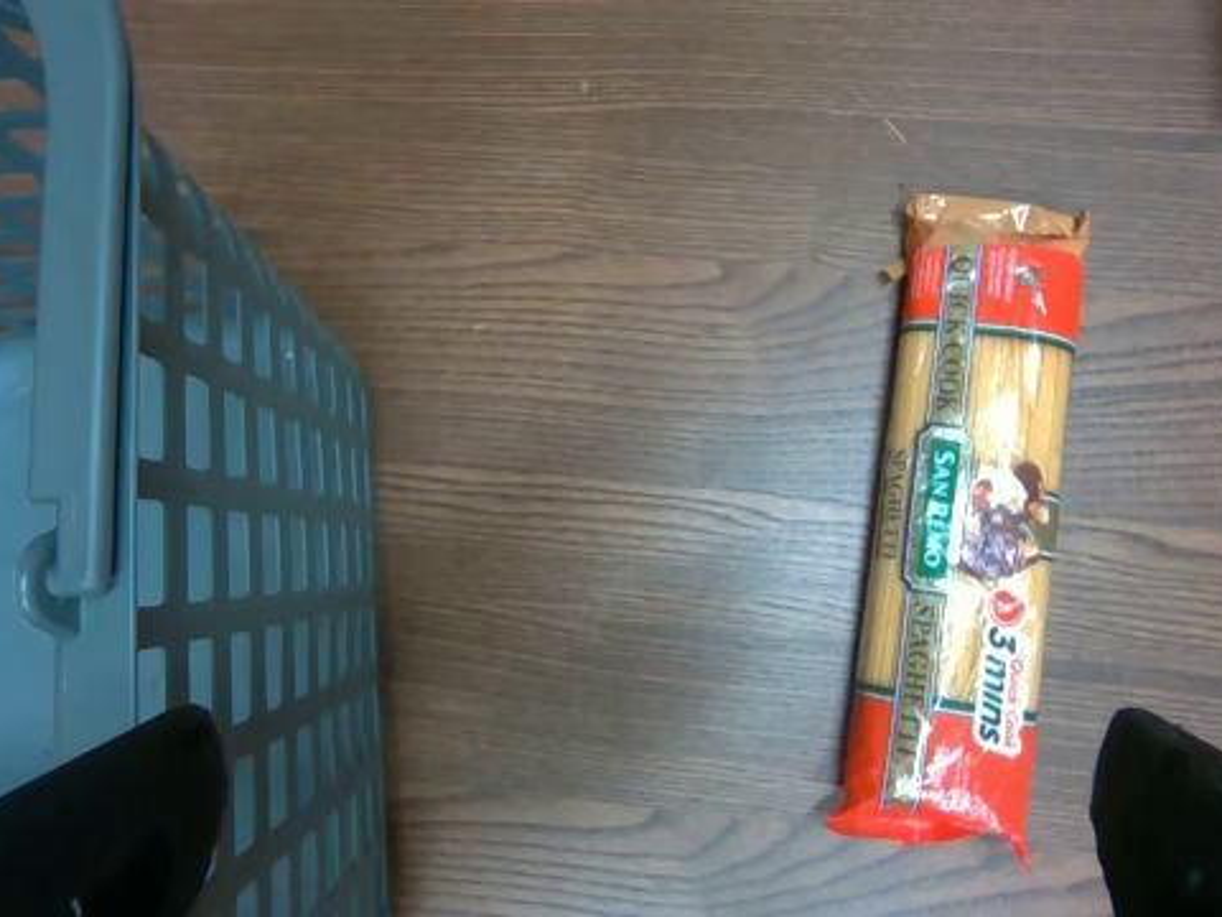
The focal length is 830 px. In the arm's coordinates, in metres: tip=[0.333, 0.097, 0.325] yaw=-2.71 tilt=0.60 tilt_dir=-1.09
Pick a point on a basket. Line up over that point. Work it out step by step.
Basket: pixel (103, 556)
Going straight down, the gripper lands at: (667, 618)
Error right in the image: about -0.111 m
Error up in the image: about 0.022 m
Image right, in the arm's axes = (cos(yaw), sin(yaw)) = (cos(-2.71), sin(-2.71)) = (-0.908, -0.418)
Image up, in the arm's axes = (-sin(yaw), cos(yaw)) = (0.418, -0.908)
Move = error right * image right + error up * image up = -0.111 * (-0.908, -0.418) + 0.022 * (0.418, -0.908) = (0.110, 0.026) m
New position = tip + move = (0.333, 0.097) + (0.110, 0.026) = (0.443, 0.123) m
Distance to move = sqrt(0.110^2 + 0.026^2) = 0.113 m
Lined up to begin with (within 0.02 m)? 0.113 >= 0.02, so no
